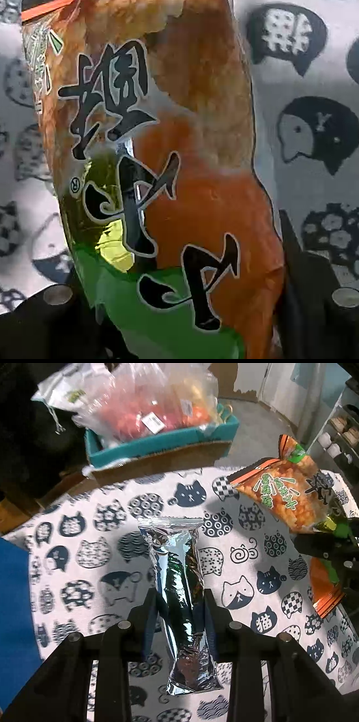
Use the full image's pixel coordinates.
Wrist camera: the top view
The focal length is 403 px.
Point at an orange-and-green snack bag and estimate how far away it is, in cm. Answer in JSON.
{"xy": [155, 168], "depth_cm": 7.5}
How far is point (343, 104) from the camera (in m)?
0.182
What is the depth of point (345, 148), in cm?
18.1
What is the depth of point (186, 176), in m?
0.075
